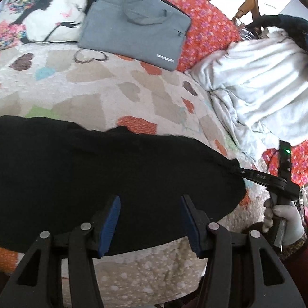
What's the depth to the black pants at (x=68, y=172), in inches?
6 inches
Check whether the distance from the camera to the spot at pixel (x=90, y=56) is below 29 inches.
yes
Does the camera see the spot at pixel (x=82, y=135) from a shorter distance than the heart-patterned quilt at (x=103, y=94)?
yes
